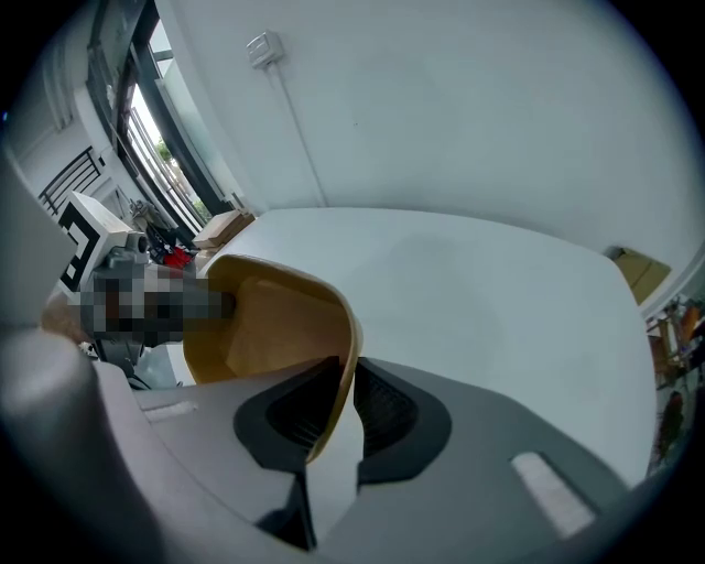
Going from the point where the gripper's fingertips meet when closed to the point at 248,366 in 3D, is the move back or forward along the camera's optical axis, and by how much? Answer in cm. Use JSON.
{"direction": "forward", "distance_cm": 3.7}

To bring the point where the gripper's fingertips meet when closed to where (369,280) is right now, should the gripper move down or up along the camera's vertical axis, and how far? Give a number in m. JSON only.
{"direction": "up", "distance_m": 0.049}

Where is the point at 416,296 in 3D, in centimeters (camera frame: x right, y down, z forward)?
(9.7, 2.8, 23.6)

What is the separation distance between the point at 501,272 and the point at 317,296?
0.283 metres

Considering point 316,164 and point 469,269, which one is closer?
point 469,269

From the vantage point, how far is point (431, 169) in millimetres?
337

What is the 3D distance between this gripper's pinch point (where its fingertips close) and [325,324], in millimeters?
33

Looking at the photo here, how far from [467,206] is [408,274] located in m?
0.297

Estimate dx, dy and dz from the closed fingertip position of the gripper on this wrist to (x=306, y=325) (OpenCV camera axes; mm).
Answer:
(-31, -13, 30)

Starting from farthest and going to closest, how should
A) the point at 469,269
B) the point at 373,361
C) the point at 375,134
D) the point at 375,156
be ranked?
the point at 375,156 → the point at 375,134 → the point at 469,269 → the point at 373,361

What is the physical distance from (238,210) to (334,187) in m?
0.462

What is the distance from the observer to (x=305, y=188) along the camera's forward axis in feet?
1.677

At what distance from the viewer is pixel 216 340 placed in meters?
0.146

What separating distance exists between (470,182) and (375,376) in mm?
460

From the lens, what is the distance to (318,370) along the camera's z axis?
0.288 ft

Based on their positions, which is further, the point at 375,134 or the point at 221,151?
the point at 221,151

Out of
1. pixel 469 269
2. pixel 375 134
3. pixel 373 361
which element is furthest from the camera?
pixel 375 134

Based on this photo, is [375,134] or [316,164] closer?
[375,134]

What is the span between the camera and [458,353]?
0.562ft

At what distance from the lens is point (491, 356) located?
155 mm

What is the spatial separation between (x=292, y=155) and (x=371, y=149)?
247 millimetres

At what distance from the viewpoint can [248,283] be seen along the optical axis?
0.506 ft

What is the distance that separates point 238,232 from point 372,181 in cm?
57.9

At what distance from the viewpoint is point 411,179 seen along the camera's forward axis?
37.6 cm

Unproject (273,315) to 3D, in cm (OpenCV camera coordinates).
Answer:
(-7.3, 3.5, 14.6)

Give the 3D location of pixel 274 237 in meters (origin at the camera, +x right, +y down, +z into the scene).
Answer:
(-0.227, -0.121, 0.463)

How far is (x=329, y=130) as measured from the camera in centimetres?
34.3
